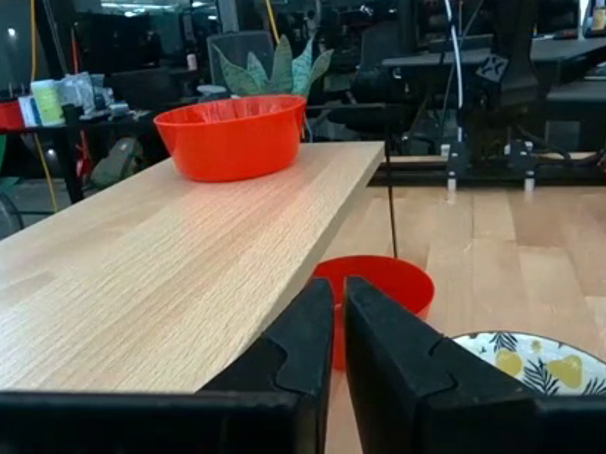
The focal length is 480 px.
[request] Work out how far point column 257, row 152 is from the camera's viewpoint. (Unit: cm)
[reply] About 36.5 cm
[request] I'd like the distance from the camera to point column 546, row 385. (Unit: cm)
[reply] About 29.5 cm
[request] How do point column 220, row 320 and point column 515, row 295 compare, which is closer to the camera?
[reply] Point column 220, row 320
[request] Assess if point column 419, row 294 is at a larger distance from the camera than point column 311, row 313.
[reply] Yes
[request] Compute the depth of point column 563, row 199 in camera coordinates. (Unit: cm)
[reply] About 65.8 cm
